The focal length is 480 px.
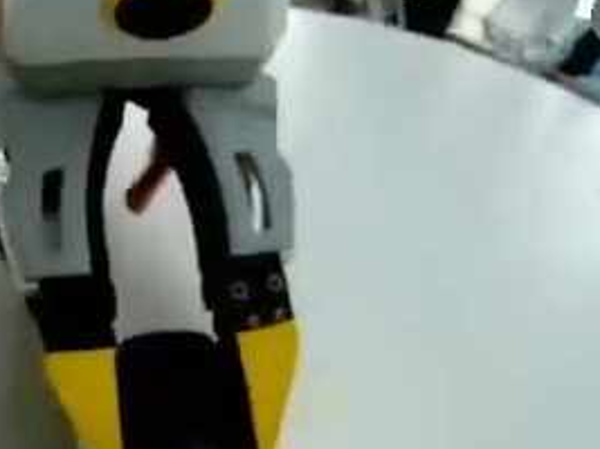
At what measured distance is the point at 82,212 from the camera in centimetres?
12.8

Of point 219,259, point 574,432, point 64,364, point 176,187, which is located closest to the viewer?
point 64,364

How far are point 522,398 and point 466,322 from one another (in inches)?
1.94

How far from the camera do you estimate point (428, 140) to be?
1.342 feet

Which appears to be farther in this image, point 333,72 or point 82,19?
point 333,72

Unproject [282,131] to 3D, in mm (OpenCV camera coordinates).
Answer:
(-11, -70, 351)

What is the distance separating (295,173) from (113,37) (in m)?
0.20

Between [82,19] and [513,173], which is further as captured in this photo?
[513,173]

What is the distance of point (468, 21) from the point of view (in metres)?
2.83

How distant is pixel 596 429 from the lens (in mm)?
204

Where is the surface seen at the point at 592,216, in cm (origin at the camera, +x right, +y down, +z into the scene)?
(29.0, -3.1, 41.4)

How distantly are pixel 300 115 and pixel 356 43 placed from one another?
1.027ft

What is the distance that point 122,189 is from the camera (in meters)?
0.26

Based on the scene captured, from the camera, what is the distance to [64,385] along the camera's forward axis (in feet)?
0.39

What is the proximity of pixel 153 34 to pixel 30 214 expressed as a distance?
0.06 meters

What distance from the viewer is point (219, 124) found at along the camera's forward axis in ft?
0.47

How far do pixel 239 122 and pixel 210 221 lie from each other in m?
0.03

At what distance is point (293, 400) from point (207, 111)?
0.362 ft

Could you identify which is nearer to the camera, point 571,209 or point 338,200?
point 338,200

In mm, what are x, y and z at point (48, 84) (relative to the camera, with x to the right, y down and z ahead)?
(-66, -44, 118)

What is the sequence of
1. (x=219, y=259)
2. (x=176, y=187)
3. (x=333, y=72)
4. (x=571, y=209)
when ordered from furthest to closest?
(x=333, y=72) > (x=571, y=209) > (x=176, y=187) > (x=219, y=259)

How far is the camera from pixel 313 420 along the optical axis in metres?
0.17

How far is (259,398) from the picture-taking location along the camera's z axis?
141 mm
